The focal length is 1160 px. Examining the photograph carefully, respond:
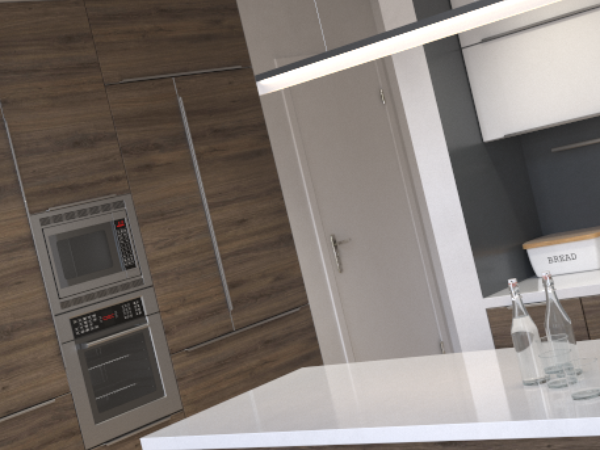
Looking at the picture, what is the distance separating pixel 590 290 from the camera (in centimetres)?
445

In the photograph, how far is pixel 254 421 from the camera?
3.28 m

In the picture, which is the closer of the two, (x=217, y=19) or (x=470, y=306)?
(x=470, y=306)

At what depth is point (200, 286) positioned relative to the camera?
543 cm

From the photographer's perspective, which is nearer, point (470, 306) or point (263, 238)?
point (470, 306)

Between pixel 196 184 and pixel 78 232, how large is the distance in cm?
308

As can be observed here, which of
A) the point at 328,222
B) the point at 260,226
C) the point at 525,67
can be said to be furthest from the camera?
the point at 328,222

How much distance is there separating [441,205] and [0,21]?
1.97 meters

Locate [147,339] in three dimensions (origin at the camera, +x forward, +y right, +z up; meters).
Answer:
(8.56, -1.13, -0.85)

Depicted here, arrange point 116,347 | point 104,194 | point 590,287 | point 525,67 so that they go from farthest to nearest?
point 116,347, point 104,194, point 525,67, point 590,287

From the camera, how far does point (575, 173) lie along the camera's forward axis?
5046mm

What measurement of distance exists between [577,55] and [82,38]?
6.85ft

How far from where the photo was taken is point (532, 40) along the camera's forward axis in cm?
471

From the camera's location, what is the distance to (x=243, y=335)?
5605mm

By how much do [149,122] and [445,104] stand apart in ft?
4.62

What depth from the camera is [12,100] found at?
15.6 ft

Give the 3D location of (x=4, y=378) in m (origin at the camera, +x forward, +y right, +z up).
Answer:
(4.49, -1.16, -0.61)

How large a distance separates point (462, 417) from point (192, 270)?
9.13 feet

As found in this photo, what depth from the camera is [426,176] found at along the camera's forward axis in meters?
4.78

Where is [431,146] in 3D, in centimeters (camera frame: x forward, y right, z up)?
(474, 52, 31)

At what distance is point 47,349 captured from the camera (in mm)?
4681

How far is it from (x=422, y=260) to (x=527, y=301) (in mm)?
2290

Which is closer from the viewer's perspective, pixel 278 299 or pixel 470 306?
pixel 470 306
